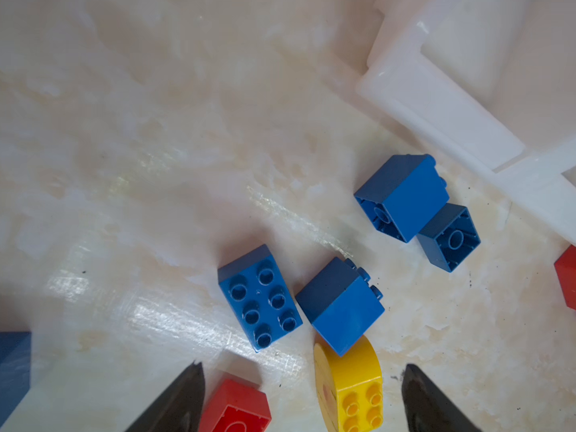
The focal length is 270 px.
Distance from the fingertips to the blue block at (402, 196): 4.0 inches.
The forward offset of the blue brick at (338, 302) from the gripper's fingertips along the approach axis is 2.1 inches.
The distance from the fingertips to the yellow lego at (349, 375) is 3.1 inches.
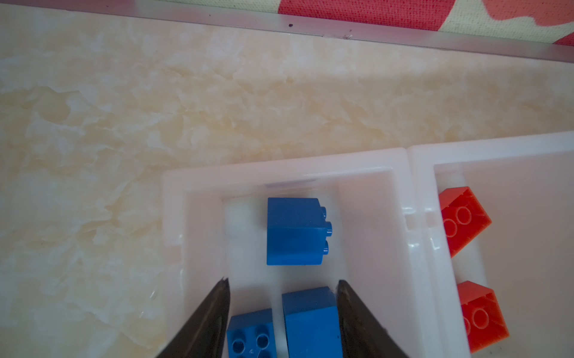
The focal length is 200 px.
Distance from the fingertips to the small blue studded plastic brick at (300, 230): 1.2 inches.
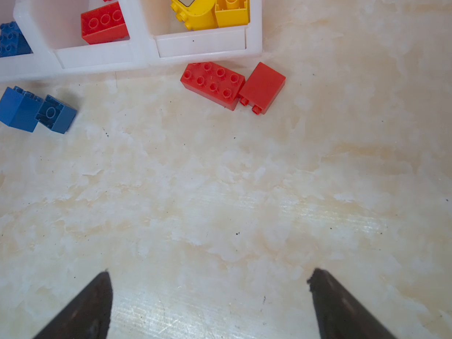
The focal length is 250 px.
Distance from the fingertips to the red block at (214, 82): 7.7 inches.
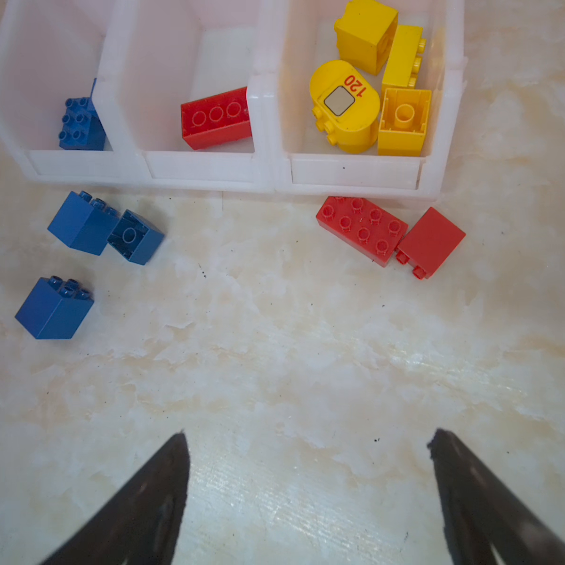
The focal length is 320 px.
Distance from the fingertips to the red block at (216, 116): 10.4 inches.
